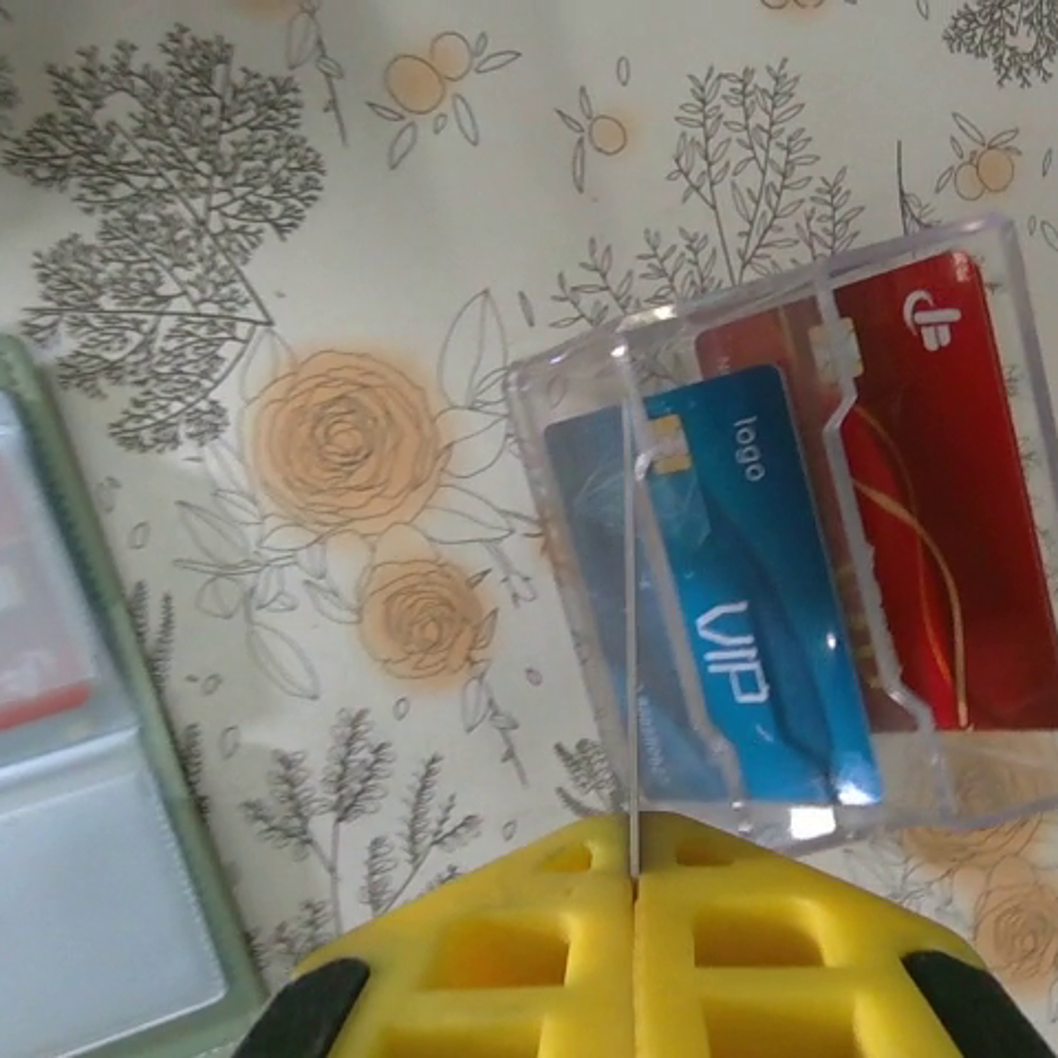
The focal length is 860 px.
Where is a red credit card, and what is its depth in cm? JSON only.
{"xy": [926, 435], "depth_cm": 15.4}
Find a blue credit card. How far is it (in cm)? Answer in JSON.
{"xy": [763, 627], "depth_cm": 16.6}
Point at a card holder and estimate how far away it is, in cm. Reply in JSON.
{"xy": [895, 351], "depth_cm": 15.3}
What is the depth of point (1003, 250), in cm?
20.6
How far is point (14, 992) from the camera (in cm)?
17.3
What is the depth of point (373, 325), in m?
0.18
